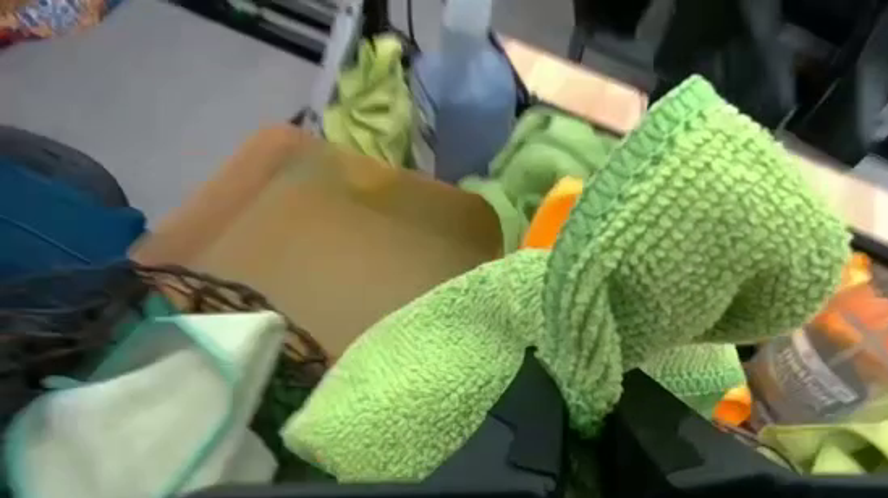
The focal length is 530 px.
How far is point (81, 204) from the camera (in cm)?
59.9
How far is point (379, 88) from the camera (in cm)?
53.6
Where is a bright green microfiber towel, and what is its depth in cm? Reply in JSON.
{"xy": [367, 122], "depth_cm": 52.4}
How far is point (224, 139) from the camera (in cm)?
163.4
